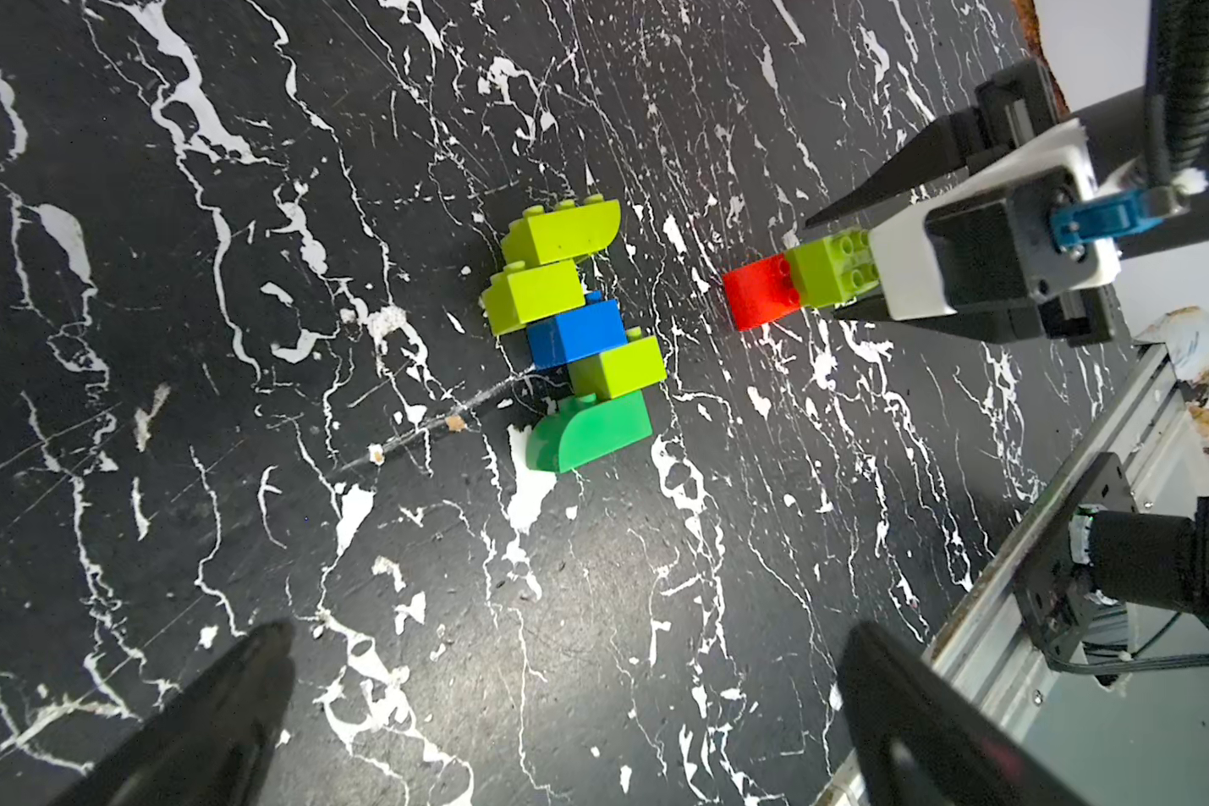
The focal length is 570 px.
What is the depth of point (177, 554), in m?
0.186
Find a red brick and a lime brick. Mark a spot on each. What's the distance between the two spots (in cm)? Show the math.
Red brick: at (756, 289), depth: about 30.3 cm
Lime brick: at (829, 267), depth: about 27.6 cm
Difference across the image: about 2.8 cm
Depth difference = 30.3 - 27.6 = 2.7 cm
Straight-line distance = sqrt(difference across the image^2 + depth difference^2) = sqrt(2.8^2 + 2.7^2) = 3.9 cm
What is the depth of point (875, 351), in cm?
37.0
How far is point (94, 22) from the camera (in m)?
0.196
